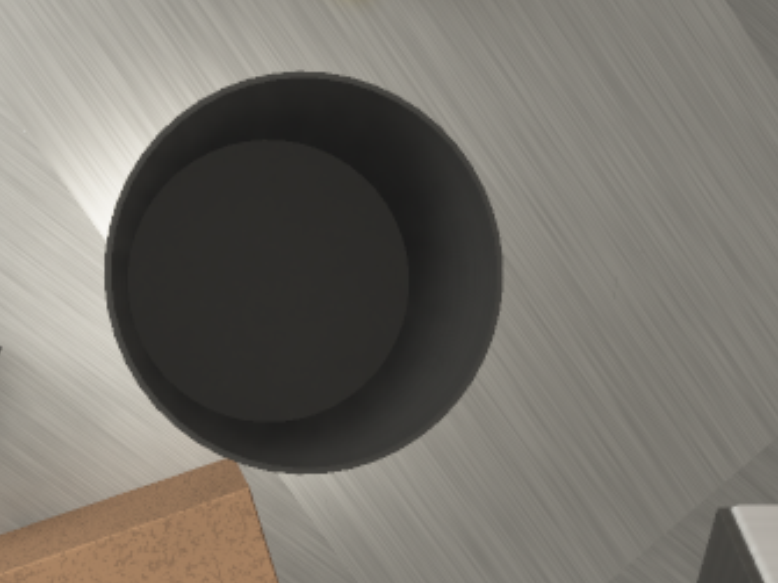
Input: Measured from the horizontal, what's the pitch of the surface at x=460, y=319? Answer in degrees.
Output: About 89 degrees.
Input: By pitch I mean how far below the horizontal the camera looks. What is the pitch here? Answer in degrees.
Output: About 77 degrees.
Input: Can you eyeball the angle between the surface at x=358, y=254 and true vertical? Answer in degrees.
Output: About 90 degrees.
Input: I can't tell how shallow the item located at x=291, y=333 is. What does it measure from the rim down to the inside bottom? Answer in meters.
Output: About 0.113 m.
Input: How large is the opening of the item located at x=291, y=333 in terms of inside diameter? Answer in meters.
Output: About 0.128 m.
